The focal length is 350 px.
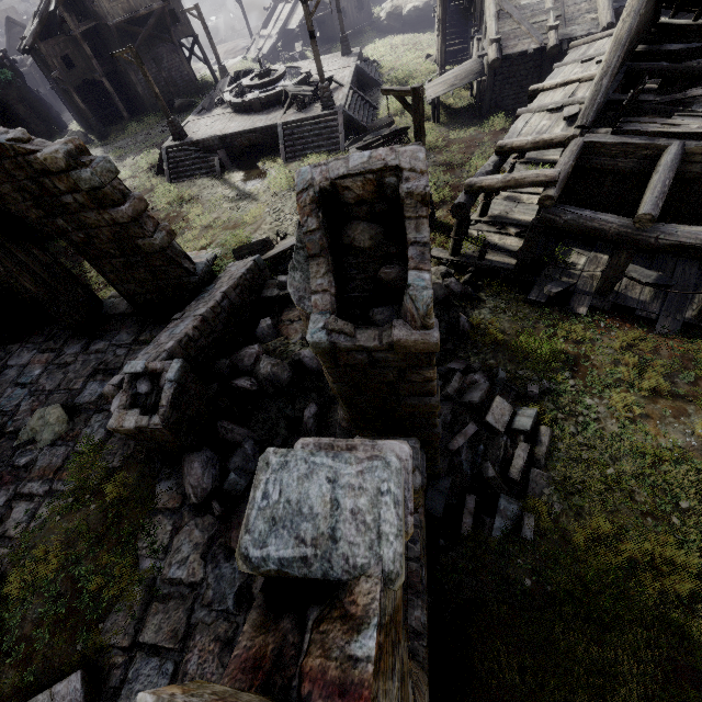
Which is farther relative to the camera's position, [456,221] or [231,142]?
[231,142]

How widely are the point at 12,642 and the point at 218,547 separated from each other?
3826 millimetres

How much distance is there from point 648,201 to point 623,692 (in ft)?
30.9

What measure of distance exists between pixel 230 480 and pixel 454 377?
18.3ft

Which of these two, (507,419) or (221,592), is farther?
(507,419)

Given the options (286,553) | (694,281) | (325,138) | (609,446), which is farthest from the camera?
(325,138)

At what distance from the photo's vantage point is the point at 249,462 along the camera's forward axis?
7398mm

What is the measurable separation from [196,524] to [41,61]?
142 feet

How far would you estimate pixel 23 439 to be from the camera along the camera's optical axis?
9.48 metres

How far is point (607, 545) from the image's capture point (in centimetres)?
611

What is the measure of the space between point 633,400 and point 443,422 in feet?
14.1

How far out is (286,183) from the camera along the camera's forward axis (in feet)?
63.1

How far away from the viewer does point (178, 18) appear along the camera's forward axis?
103ft

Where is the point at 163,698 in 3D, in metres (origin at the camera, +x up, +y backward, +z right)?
(-1.18, -1.19, -0.63)

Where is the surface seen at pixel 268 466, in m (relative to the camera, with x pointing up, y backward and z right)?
(-0.70, -2.12, -0.50)

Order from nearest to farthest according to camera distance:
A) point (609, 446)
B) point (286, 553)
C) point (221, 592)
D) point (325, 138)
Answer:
point (286, 553), point (221, 592), point (609, 446), point (325, 138)

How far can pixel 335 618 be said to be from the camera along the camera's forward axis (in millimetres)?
1619

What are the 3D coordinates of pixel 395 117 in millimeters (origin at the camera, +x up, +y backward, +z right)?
(13873, -20891, 2644)

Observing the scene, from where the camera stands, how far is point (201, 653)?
5.88 meters

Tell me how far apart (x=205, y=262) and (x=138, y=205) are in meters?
2.24

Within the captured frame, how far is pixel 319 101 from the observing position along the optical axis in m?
21.6

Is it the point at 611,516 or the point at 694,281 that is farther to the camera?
the point at 694,281

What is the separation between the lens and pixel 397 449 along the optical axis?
8.24ft
